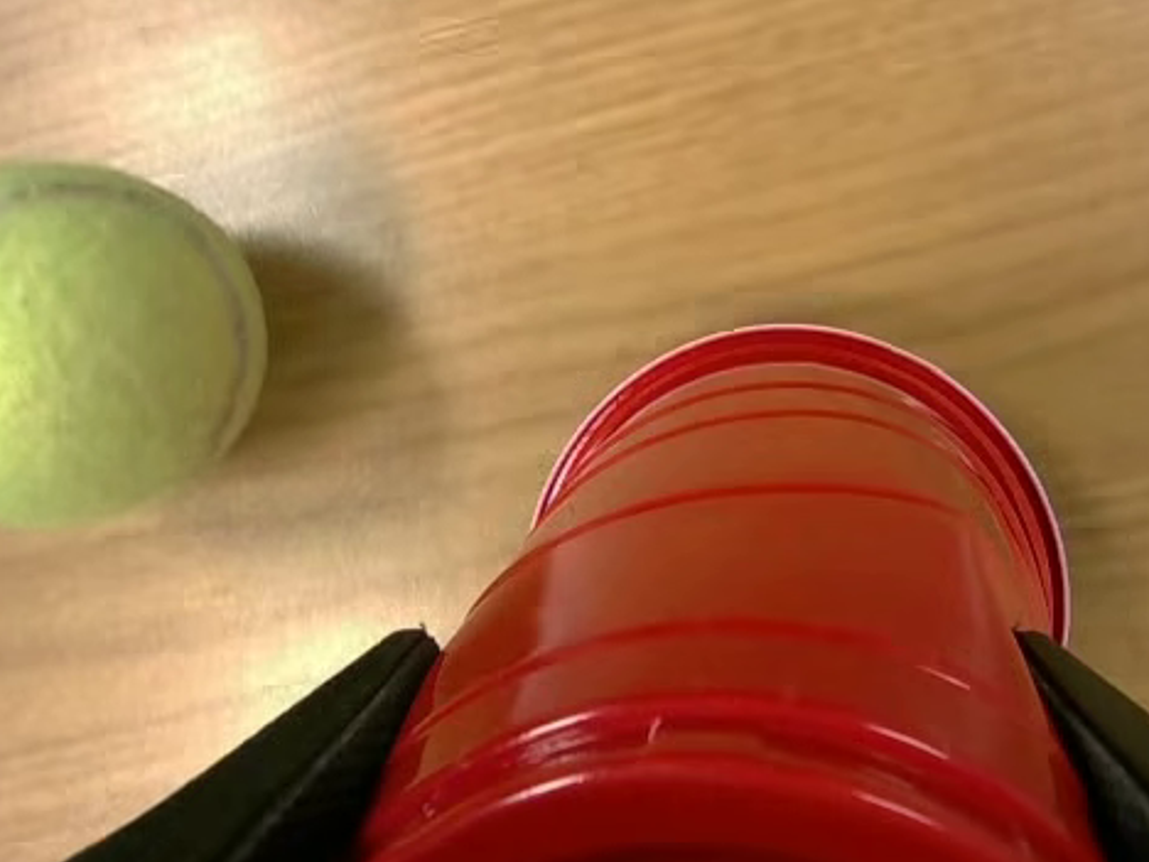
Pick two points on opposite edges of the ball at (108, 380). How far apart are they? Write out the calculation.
Physical span ≈ 5.9 cm
Edges: (108, 168), (108, 516)
Span in the image = 516 − 168 = 348 px
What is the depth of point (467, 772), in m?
0.07
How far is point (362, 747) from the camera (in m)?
0.07
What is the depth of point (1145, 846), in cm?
6.2
